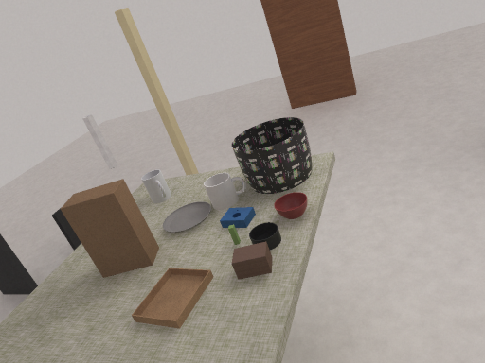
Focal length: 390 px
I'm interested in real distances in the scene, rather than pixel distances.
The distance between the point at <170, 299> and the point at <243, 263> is 7.2 in.
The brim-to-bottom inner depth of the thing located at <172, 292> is 0.7 in.
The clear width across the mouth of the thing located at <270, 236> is 2.6 in.
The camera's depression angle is 24°.
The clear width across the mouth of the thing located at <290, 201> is 3.2 in.
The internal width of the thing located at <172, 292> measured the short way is 4.6 in.
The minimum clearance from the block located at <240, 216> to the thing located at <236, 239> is 2.1 in.
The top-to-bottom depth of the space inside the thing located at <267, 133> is 5.8 in.
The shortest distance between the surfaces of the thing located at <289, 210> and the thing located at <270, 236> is 1.6 in.
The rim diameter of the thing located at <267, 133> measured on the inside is 8.5 in.
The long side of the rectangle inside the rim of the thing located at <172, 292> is 5.5 in.
